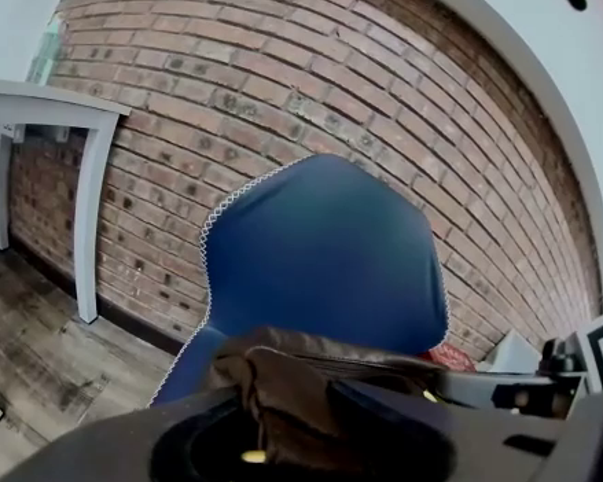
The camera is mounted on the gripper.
Depth comparison of the spot at (403, 267) and the spot at (334, 103): the farther is the spot at (334, 103).
Depth comparison of the spot at (463, 338) and the spot at (367, 312): the farther is the spot at (463, 338).
Depth comparison of the spot at (139, 223) and the spot at (201, 313): the farther is the spot at (201, 313).
In camera coordinates, the spot at (427, 111) has a depth of 46 cm.
